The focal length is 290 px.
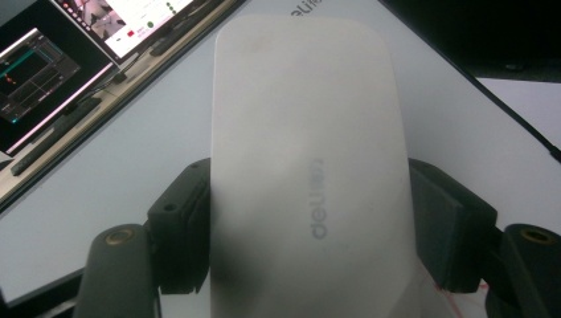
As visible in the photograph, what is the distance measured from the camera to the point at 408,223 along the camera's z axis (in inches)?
3.40

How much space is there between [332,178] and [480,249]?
1.59 inches

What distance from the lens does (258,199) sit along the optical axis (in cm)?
8.3

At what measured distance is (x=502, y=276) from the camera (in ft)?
0.203

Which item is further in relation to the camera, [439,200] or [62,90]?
[62,90]

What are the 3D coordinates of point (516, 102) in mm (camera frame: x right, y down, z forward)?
(261, -63, 315)

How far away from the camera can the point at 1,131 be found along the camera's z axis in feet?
4.626

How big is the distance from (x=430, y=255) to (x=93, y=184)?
4.68 inches

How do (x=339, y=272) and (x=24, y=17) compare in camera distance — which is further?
(x=24, y=17)

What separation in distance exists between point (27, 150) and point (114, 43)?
70.8 cm

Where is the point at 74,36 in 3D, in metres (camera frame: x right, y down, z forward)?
(-1.054, -0.628, 1.456)

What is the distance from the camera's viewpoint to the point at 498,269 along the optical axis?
63 millimetres

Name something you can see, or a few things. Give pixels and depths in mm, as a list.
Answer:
- white eraser (307, 164): 86 mm

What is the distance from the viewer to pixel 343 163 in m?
0.086

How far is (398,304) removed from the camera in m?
0.082

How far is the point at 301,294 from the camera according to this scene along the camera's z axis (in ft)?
0.262

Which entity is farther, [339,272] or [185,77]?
[185,77]

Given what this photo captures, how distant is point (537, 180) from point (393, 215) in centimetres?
9.8
